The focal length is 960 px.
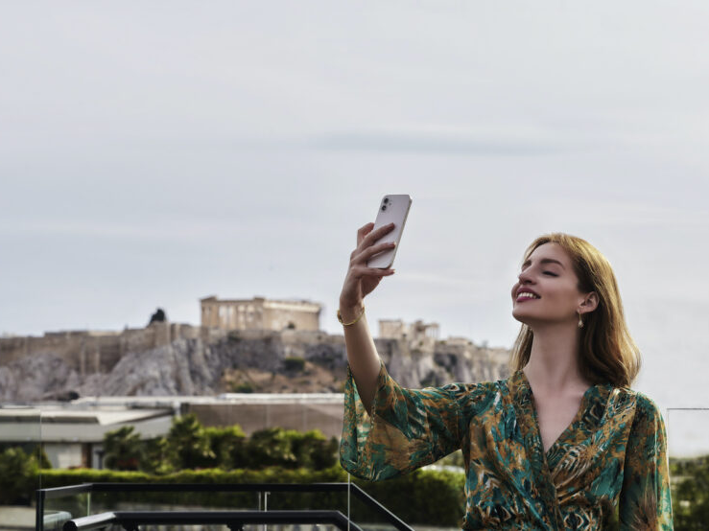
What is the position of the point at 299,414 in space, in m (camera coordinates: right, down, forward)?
(-2.78, 7.58, 48.74)

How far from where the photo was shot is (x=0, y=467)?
11.5 feet

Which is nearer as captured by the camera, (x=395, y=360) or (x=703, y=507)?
(x=703, y=507)

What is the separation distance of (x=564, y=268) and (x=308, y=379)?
63976 mm

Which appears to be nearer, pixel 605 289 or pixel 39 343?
pixel 605 289

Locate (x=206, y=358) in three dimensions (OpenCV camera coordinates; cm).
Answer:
(-1005, 636, 6533)

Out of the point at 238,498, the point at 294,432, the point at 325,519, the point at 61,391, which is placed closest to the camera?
the point at 325,519

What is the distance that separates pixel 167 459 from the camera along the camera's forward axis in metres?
33.0

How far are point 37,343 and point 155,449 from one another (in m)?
32.8

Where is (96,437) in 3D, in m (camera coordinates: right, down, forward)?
(-11.14, 7.44, 41.52)

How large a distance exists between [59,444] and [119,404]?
2325 cm

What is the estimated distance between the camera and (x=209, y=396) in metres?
64.0

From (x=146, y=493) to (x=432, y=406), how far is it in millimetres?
1857

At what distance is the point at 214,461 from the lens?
31.0m

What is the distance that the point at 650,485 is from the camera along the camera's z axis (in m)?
1.42

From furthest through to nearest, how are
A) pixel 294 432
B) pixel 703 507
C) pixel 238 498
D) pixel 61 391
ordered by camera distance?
pixel 61 391 → pixel 294 432 → pixel 703 507 → pixel 238 498

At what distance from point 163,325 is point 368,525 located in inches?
2481

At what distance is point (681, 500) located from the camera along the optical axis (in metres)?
5.13

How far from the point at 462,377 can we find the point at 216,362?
17251mm

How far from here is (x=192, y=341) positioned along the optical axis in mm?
65022

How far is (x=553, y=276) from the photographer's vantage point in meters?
1.54

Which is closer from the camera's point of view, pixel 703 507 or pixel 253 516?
pixel 253 516

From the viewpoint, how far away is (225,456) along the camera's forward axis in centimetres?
3056
